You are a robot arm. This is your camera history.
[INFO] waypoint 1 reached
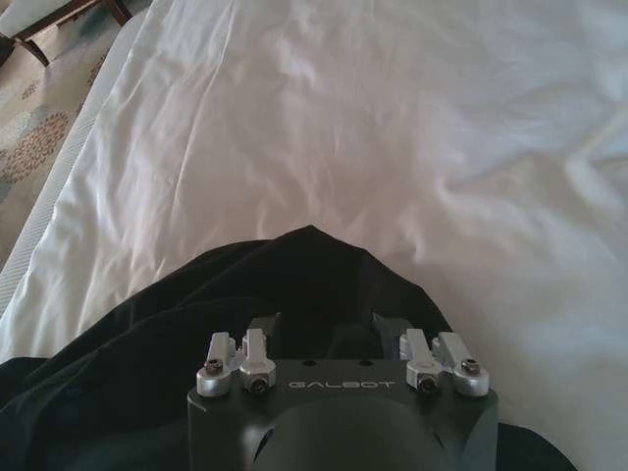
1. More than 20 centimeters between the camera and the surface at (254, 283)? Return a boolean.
True
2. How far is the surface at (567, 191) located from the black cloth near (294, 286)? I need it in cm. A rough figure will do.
Somewhere around 20 centimeters.
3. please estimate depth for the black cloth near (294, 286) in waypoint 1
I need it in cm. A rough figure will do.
Its depth is about 28 centimeters.
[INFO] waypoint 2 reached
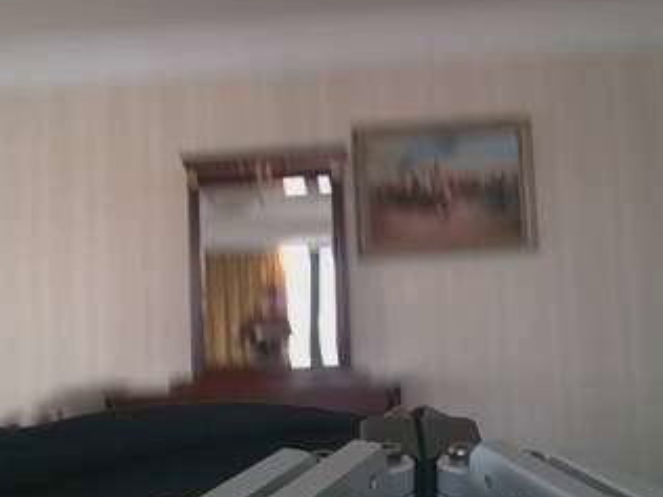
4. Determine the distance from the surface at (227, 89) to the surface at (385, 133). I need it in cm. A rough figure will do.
I get 75 centimeters.
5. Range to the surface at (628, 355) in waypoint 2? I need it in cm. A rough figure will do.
The camera is 349 centimeters from the surface at (628, 355) in waypoint 2.
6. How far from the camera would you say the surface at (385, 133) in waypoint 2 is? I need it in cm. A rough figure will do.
Around 369 centimeters.
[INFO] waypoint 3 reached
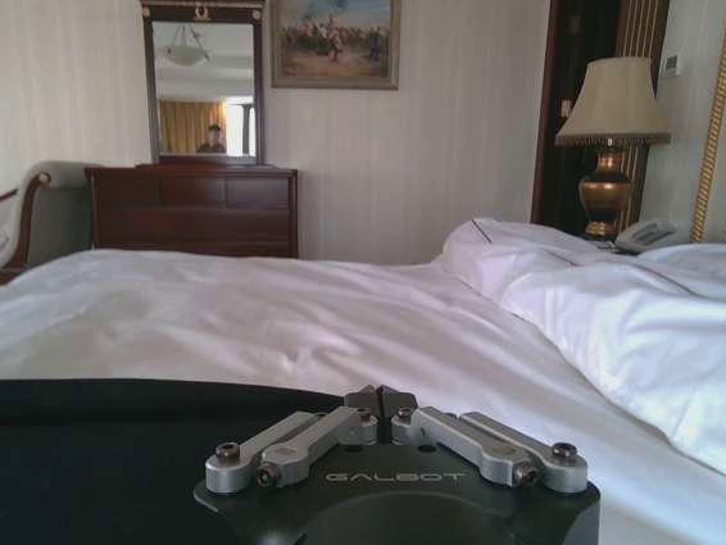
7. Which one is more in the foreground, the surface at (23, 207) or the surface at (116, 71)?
The surface at (23, 207) sits closer.
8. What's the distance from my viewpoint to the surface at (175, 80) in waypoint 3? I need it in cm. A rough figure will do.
Estimated at 306 centimeters.
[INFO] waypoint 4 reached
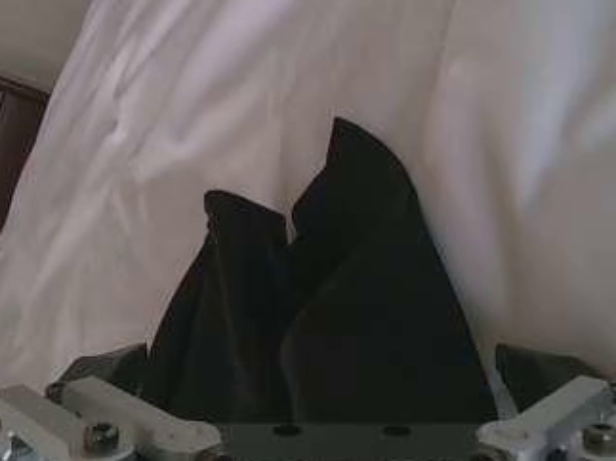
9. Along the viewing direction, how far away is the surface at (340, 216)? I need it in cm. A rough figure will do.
It's 29 centimeters away.
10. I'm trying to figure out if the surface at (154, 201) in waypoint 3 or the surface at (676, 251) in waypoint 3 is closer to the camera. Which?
The surface at (676, 251) in waypoint 3, by the look of it.
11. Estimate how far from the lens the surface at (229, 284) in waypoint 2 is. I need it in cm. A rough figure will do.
368 centimeters or so.
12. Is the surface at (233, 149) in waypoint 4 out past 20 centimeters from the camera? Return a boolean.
True
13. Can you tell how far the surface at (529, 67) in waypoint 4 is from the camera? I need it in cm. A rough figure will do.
Somewhere near 22 centimeters.
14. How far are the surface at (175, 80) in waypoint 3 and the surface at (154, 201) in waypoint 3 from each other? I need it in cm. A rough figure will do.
It's about 83 centimeters.
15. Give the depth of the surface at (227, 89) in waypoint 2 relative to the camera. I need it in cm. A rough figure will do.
Depth: 380 centimeters.
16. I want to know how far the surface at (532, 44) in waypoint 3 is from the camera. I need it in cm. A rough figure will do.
Roughly 323 centimeters from the viewpoint.
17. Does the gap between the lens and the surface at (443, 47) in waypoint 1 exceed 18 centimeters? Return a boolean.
True
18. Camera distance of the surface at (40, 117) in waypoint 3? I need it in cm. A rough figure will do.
307 centimeters or so.
